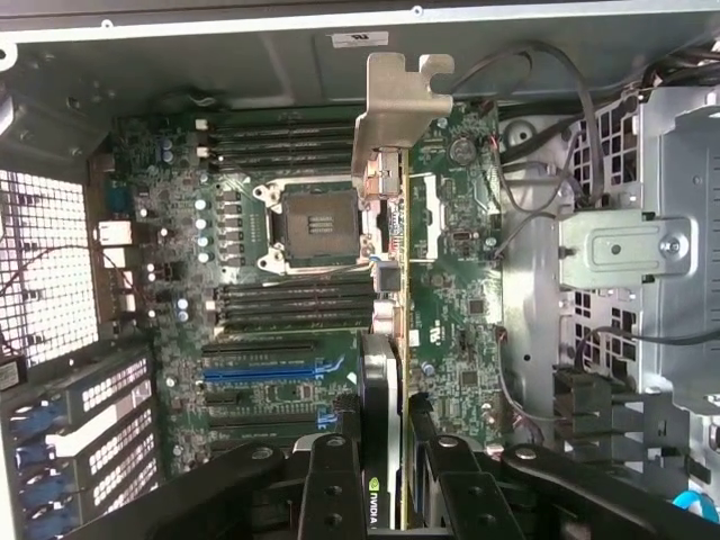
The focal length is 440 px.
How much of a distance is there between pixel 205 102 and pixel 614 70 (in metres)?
0.287

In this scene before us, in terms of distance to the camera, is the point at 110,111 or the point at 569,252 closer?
the point at 569,252

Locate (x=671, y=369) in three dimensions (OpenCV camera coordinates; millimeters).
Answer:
(201, 61, 282)

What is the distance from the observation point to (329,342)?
0.359m

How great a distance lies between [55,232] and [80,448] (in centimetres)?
13.4

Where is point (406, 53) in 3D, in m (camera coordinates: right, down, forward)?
(0.027, -0.127, 0.252)

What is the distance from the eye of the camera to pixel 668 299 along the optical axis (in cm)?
28.1

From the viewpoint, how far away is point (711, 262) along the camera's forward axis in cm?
28.1

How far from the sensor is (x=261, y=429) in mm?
364

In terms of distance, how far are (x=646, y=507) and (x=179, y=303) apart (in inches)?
13.03

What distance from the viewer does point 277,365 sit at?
35.9 centimetres

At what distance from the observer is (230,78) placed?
287mm

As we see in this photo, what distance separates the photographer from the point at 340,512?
0.076 meters

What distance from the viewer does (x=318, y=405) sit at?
363 millimetres

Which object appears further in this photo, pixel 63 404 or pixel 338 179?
pixel 338 179

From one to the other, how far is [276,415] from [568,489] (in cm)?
30.5

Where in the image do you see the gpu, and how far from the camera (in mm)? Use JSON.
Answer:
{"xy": [386, 371], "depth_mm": 139}

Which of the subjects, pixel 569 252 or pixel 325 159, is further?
pixel 325 159
